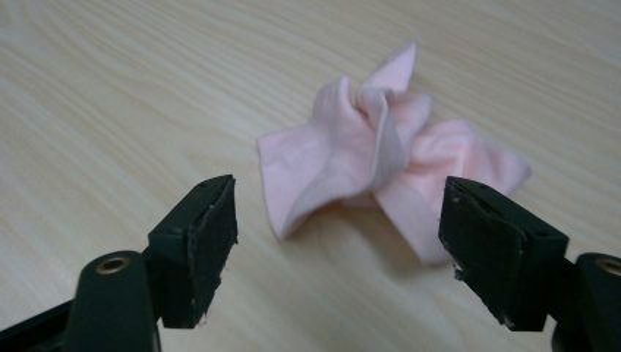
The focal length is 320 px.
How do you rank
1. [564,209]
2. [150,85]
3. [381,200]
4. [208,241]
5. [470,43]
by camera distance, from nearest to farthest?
[208,241] < [381,200] < [564,209] < [150,85] < [470,43]

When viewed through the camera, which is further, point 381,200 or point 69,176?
point 69,176

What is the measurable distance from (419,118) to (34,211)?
22.9cm

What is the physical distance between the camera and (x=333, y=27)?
252mm

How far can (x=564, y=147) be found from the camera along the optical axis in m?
0.204

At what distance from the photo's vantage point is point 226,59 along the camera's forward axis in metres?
0.236

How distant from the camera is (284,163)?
0.192 meters

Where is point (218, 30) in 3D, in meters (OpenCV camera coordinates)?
(-0.072, -0.115, 0.251)

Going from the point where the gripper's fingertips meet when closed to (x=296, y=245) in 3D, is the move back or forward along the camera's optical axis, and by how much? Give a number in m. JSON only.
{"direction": "forward", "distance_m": 0.061}

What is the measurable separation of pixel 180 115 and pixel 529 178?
226 mm

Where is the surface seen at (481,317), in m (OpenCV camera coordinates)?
(0.085, 0.071, 0.157)

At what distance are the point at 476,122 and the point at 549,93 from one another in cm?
6.4

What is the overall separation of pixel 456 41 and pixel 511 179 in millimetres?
128

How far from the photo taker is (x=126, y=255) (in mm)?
67

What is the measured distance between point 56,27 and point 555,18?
15.91 inches

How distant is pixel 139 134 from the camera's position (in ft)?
0.676

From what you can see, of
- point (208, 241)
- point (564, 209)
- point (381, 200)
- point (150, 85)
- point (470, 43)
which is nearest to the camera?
point (208, 241)

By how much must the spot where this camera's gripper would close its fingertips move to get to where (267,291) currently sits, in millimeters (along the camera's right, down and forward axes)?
(-31, 52, 50)

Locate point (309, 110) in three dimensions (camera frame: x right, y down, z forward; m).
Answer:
(0.000, -0.044, 0.215)

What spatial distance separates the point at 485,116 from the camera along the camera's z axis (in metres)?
0.214

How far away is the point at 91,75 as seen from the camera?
229mm

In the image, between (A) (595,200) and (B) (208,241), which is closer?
(B) (208,241)

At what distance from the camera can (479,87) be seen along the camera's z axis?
225 mm

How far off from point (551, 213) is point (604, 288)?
0.503ft

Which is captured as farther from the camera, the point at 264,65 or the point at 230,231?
the point at 264,65

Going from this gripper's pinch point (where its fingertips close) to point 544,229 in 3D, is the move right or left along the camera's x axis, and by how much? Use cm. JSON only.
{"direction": "right", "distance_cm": 4.1}

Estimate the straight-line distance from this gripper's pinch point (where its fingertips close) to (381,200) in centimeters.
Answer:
5.7
